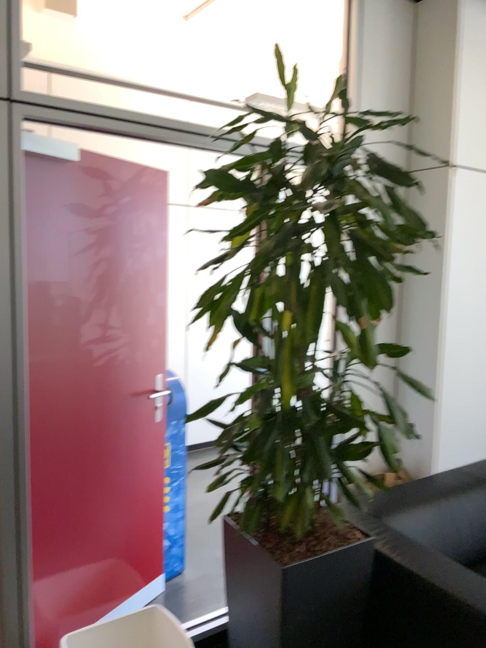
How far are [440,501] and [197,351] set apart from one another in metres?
2.63

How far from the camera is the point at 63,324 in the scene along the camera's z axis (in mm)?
2123

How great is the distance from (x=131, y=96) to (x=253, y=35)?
1228 millimetres

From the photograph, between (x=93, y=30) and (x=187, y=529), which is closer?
(x=187, y=529)

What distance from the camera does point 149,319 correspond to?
2584 millimetres

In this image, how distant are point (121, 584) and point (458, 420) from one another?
6.10 ft

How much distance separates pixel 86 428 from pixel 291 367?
1.08 meters

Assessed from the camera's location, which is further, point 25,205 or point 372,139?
point 372,139

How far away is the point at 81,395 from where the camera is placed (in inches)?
87.9

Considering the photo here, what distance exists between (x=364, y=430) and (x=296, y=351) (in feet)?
1.62

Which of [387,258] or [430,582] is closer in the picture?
[387,258]

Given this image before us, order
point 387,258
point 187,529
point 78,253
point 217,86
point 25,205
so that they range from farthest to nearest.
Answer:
point 217,86 → point 187,529 → point 78,253 → point 25,205 → point 387,258

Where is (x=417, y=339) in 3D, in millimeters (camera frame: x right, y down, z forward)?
(883, 112, 2721)

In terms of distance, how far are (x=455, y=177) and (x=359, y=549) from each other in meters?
1.79

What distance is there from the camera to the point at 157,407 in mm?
2684

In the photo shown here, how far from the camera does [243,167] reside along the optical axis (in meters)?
1.73

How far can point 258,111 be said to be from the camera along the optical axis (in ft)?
5.75

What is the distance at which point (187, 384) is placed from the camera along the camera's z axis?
4.66 metres

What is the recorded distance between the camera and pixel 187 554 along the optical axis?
10.3 ft

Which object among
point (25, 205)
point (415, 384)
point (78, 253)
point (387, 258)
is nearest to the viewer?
point (387, 258)

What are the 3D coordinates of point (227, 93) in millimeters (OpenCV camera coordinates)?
(-121, -1904, 4617)

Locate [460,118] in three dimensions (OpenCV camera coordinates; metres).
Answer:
(1.06, -0.96, 2.62)

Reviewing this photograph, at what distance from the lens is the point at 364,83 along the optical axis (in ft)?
8.48
